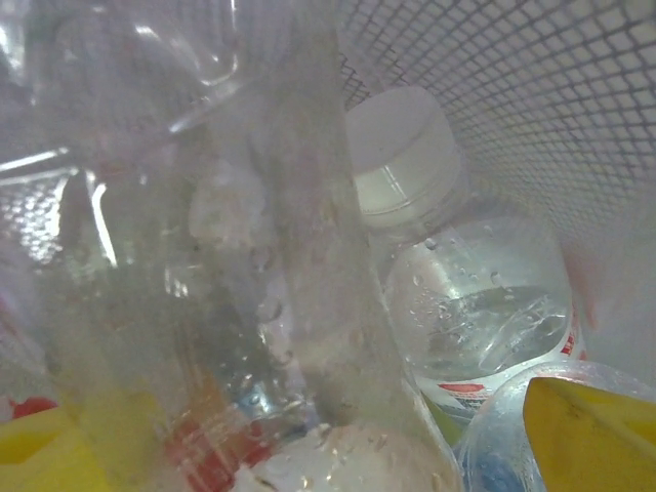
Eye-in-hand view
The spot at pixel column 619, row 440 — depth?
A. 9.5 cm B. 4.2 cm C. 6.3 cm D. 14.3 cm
C

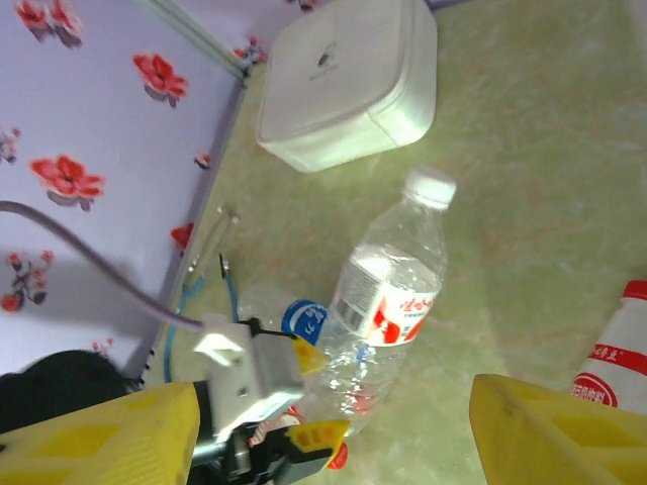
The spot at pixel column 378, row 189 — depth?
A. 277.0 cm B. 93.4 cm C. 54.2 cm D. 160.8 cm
C

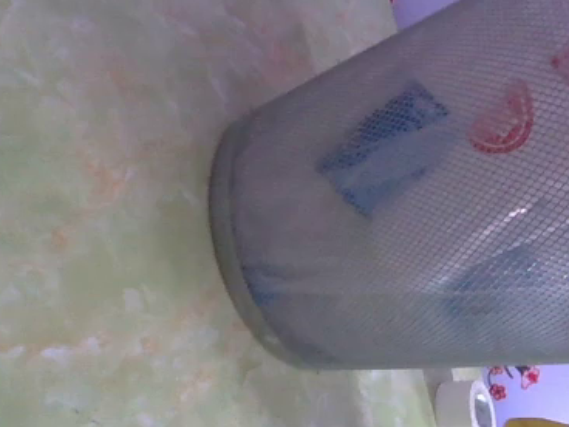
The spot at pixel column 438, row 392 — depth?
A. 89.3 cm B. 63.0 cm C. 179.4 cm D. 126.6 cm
B

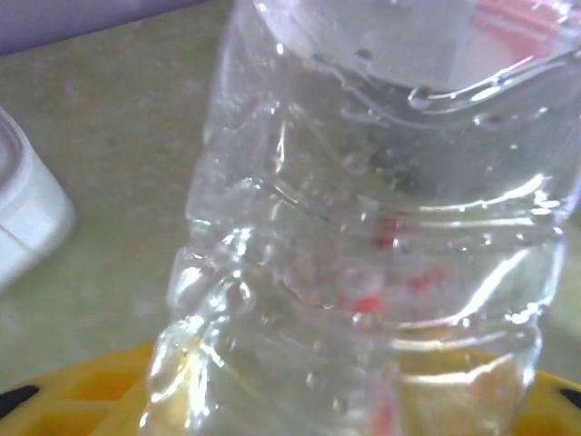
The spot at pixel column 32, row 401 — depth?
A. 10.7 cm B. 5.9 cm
B

